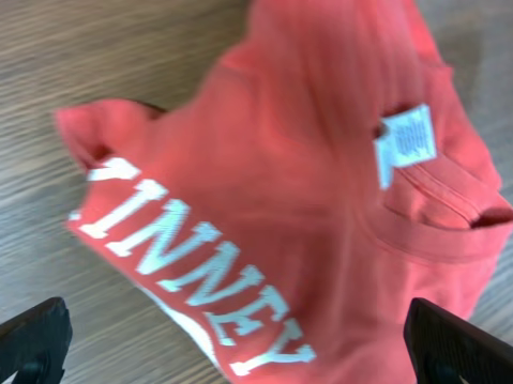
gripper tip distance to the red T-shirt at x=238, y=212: 61 mm.
